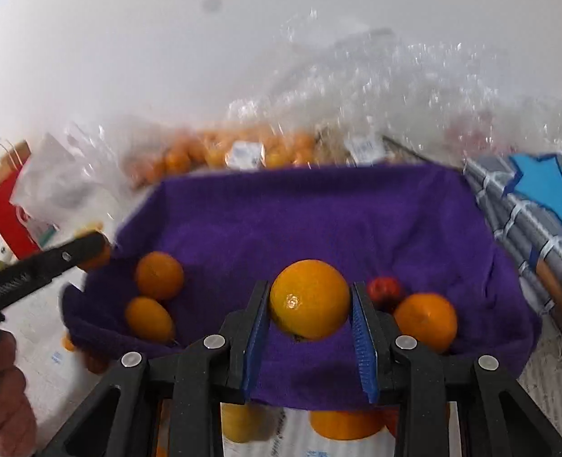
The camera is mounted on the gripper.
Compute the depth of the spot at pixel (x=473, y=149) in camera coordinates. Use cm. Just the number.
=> 26.6
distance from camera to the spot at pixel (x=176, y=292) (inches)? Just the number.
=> 8.3
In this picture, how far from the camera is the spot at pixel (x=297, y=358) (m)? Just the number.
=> 0.162
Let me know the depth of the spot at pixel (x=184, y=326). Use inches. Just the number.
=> 7.6
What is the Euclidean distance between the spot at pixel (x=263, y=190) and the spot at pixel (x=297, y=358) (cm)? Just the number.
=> 18.4
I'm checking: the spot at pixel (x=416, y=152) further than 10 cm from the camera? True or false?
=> True
